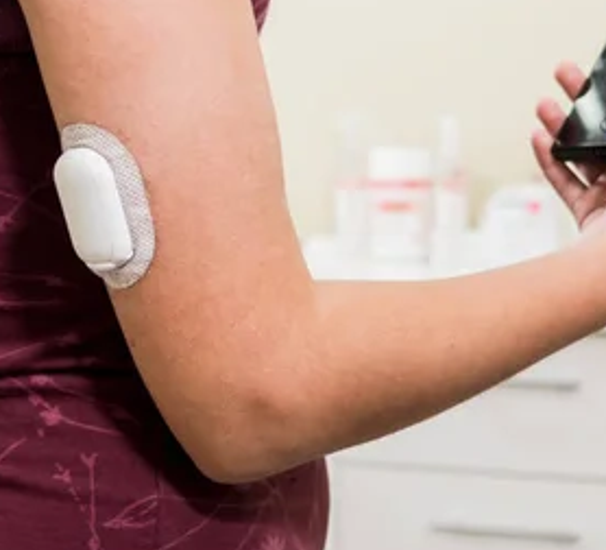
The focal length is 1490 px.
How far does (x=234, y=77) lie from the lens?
534mm

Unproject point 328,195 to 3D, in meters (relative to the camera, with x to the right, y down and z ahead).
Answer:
(0.04, -0.11, 2.12)

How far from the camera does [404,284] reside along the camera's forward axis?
0.58 meters

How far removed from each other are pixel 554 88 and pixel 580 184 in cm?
115

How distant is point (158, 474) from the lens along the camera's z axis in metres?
0.64

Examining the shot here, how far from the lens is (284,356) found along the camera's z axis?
55cm

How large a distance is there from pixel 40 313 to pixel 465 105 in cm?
147

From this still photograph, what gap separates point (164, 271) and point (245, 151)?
0.05 metres

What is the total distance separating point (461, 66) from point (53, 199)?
1476mm

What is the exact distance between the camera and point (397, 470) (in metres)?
1.64

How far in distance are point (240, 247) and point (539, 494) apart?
1.11 meters

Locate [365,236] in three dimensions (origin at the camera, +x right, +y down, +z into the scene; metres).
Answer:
(0.08, -0.05, 1.92)

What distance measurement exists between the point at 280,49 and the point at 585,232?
1485 millimetres

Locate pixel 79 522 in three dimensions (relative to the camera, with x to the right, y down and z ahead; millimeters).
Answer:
(-94, 103, 631)

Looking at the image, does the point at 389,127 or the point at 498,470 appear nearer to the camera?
the point at 498,470

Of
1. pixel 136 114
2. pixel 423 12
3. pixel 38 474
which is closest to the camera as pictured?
pixel 136 114

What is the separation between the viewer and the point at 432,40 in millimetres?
2034

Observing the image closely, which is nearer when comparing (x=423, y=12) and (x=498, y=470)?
(x=498, y=470)

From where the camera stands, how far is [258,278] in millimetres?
544

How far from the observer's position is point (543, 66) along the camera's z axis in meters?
2.00

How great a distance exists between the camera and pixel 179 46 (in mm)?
523

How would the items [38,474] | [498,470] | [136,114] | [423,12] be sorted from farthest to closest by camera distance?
[423,12] → [498,470] → [38,474] → [136,114]

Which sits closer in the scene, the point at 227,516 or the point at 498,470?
the point at 227,516
